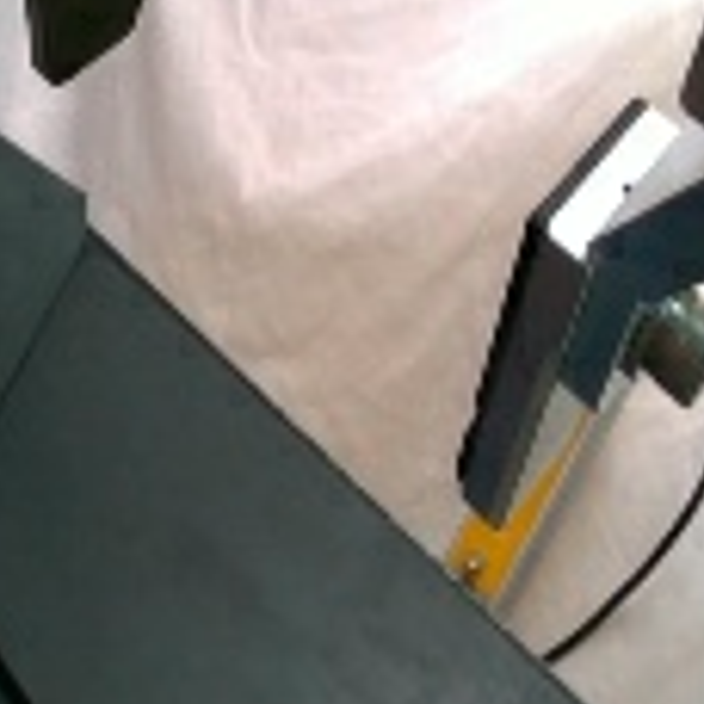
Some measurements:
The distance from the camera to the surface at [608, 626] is 58 cm.
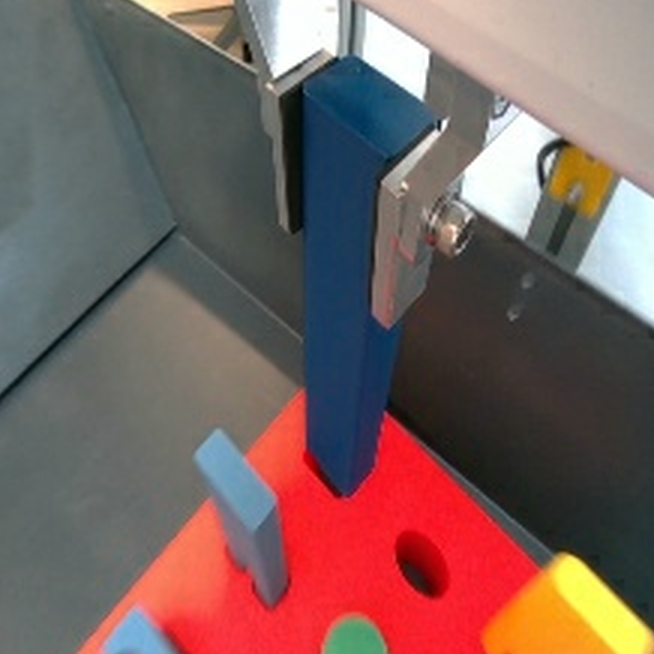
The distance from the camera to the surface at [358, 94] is 14 cm.
